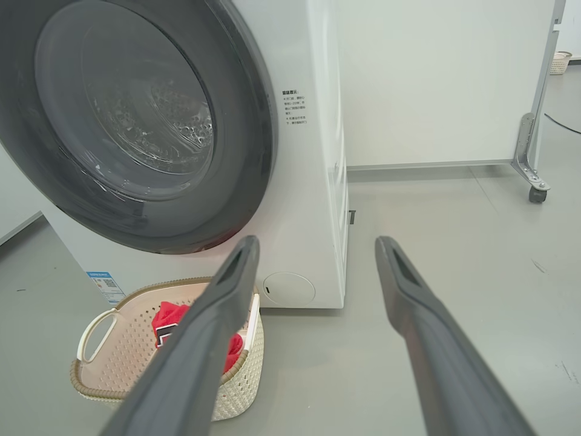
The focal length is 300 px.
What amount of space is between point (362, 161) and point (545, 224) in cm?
58.0

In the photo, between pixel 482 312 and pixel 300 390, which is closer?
pixel 300 390

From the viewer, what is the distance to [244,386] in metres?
0.443

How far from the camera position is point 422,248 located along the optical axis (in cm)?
77.5

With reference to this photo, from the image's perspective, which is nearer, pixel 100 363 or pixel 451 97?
pixel 100 363

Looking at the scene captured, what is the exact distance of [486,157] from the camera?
3.187 feet

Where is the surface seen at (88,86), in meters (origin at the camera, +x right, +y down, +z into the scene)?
(-0.318, -0.206, 0.485)

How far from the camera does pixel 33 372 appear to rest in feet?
2.039

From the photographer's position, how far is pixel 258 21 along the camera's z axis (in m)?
0.357

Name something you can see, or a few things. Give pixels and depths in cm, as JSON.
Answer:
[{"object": "basket", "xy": [117, 345], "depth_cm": 52.4}]

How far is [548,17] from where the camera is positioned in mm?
733

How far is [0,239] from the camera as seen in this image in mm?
1010

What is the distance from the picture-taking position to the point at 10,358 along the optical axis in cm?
66.5

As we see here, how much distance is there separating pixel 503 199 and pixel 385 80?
523 millimetres

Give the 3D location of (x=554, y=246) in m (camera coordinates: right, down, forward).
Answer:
(0.663, 0.070, 0.698)

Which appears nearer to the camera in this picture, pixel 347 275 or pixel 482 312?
pixel 482 312

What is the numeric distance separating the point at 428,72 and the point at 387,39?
0.498 ft

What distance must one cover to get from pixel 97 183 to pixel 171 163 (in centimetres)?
13.2
